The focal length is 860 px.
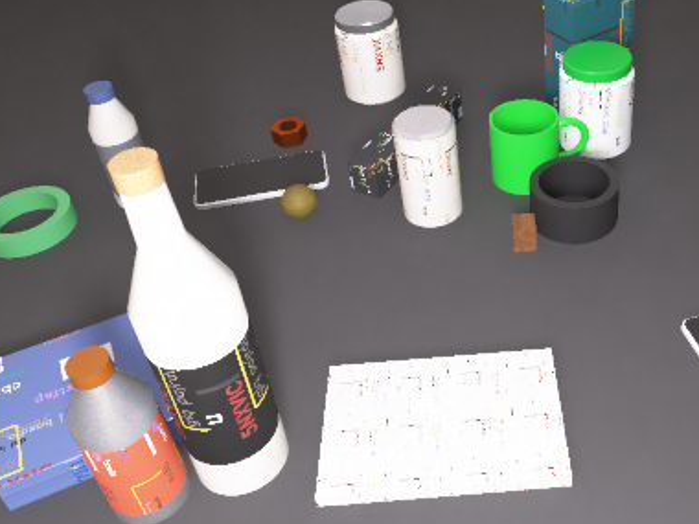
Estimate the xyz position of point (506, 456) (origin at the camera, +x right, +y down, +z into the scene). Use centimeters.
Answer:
(12.8, 15.7, 69.1)

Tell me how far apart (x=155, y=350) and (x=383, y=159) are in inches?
17.20

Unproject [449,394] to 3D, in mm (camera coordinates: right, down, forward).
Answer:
(88, 115, 750)

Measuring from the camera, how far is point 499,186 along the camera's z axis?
98.0cm

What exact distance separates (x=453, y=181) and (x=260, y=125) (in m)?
0.352

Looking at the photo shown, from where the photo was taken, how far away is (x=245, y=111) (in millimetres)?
1198

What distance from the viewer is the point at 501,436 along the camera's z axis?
2.320 ft

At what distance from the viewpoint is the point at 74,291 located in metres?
0.957

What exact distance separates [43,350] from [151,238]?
32.2 cm

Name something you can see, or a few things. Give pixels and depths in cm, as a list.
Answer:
- bottle [124,440]: 65.6 cm
- can [427,166]: 88.5 cm
- mug [528,149]: 92.3 cm
- nut [289,133]: 109.9 cm

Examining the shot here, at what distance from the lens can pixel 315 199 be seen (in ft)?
3.207

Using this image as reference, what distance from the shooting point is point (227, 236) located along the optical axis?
0.989m

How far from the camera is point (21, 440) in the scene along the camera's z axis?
0.769 metres

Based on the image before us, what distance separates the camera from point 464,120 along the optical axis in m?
1.102
